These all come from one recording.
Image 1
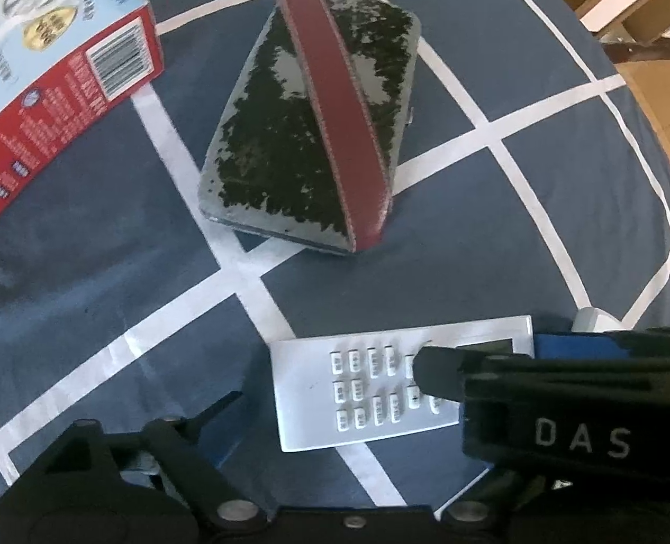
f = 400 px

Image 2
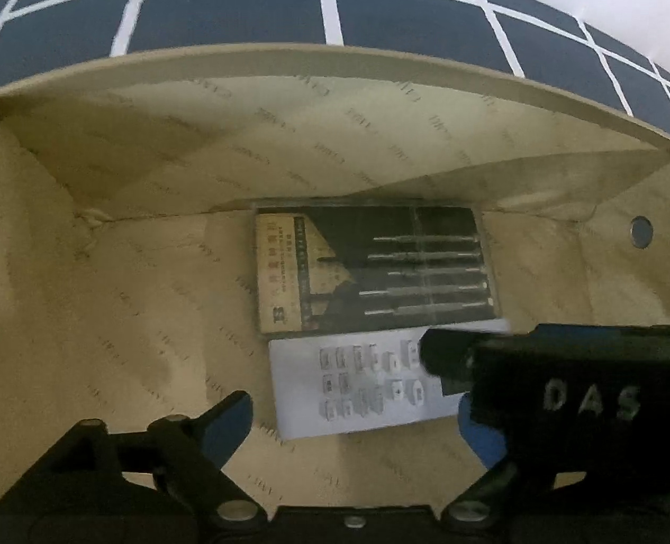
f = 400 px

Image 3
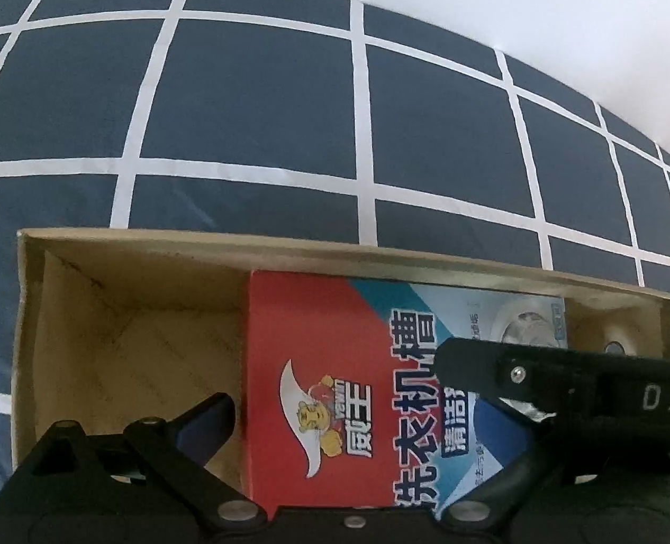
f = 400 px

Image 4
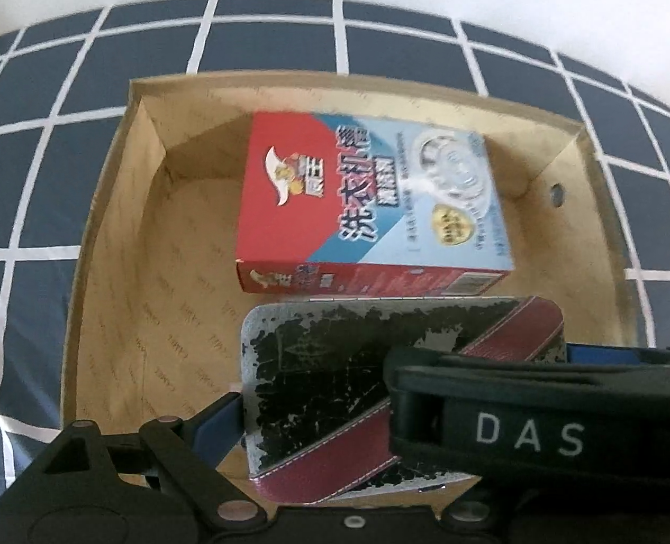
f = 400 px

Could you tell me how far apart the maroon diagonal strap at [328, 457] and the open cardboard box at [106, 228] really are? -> 164 mm
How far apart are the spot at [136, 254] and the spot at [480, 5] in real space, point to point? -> 489 mm
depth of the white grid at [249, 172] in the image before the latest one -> 238 mm
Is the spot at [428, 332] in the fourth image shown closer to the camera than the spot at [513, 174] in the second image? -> yes
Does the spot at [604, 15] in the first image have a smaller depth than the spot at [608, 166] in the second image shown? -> no
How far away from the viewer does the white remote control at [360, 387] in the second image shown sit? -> 163 mm
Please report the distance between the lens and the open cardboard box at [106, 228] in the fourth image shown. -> 189 mm
